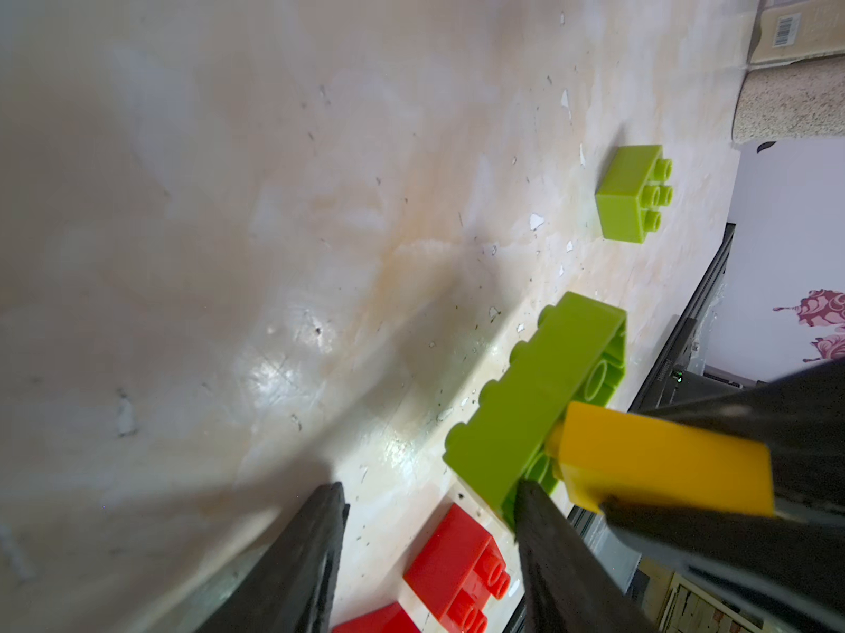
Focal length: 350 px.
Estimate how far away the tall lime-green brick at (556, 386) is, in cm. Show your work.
Real size ~ 6.4 cm
Edge pixels: (477, 494), (615, 307)
Size in pixels = sqrt((615 - 477)**2 + (494 - 307)**2) = 232 px
Distance = focal length * real size / size in pixels = 350 * 6.4 / 232 = 9.7 cm
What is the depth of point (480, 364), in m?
0.135
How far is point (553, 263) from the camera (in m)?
0.157
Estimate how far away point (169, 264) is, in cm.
6.0
